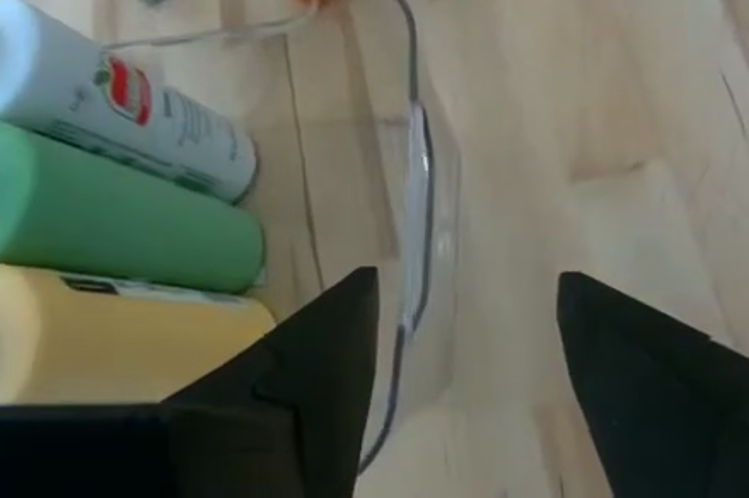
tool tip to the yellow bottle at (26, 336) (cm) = 13.8
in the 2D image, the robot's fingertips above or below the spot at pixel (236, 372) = above
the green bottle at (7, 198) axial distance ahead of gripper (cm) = 6.5
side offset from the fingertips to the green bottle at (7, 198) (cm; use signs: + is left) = +14.0
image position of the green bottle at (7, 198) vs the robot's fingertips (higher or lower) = higher
